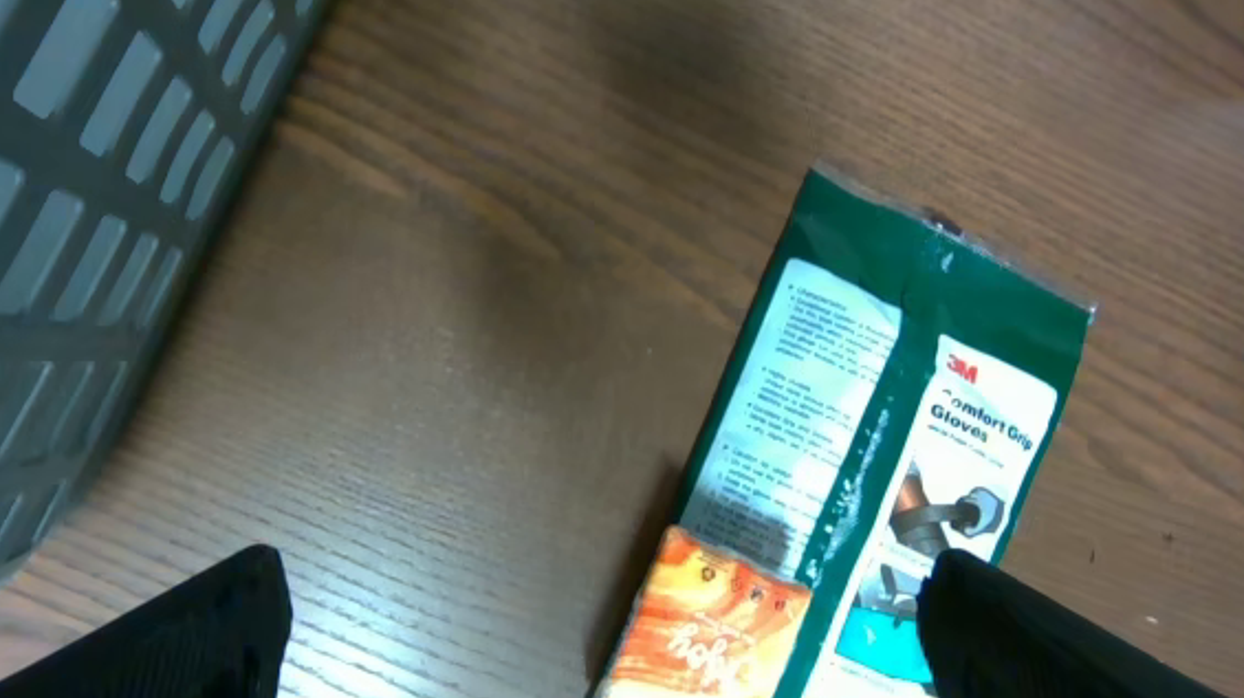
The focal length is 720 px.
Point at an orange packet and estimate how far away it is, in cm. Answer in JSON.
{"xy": [718, 613], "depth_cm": 23.4}
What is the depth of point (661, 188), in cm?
28.8
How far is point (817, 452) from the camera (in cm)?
27.5
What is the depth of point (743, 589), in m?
0.23
